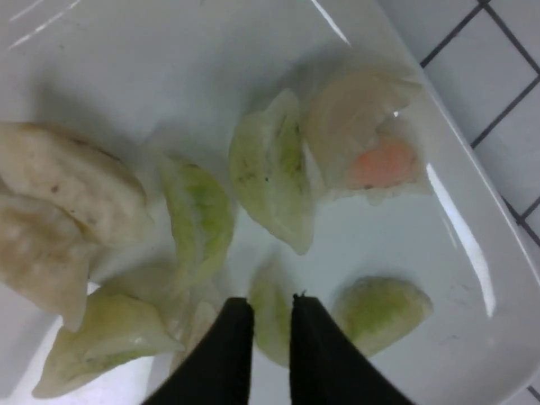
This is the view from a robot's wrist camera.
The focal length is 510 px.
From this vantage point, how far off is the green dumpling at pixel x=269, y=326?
7.8 inches
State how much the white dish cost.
The photo can't show what the dish cost.
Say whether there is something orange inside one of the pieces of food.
Yes, there is.
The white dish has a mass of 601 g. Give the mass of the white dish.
601 g
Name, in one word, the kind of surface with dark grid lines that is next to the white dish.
Tiles
